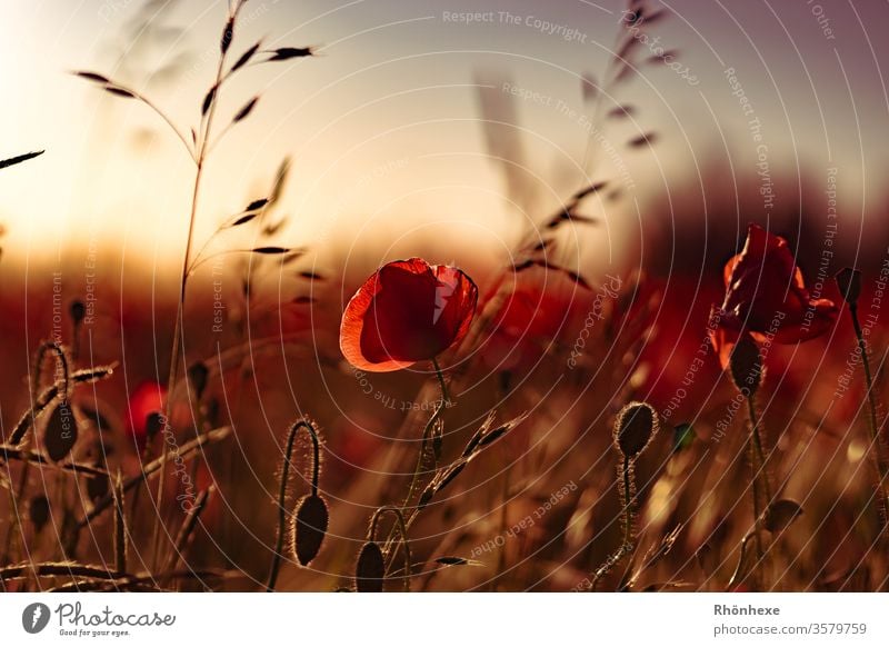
Q: From where this photo was taken, how far away is the poppy stem at (283, 493) in meters? Answer in JSON.
A: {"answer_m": 0.463}
Q: How much is the width of the red poppy flower at (767, 298) in meters? Answer in JSON.
A: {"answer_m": 0.040}
Q: At what distance from the camera does the red poppy flower at (767, 298) appear in meters? Answer in JSON.
A: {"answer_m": 0.451}
